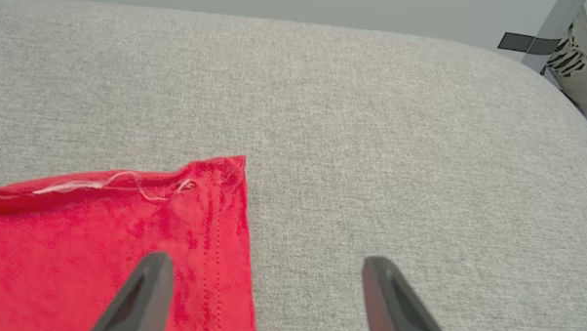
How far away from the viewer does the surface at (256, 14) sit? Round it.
55 centimeters.
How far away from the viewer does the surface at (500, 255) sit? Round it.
23 centimeters.
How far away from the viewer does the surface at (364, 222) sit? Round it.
22 centimeters.
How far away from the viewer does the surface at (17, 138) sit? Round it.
21 centimeters.
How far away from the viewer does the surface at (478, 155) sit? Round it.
28 centimeters.
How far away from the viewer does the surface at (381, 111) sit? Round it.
30 centimeters.
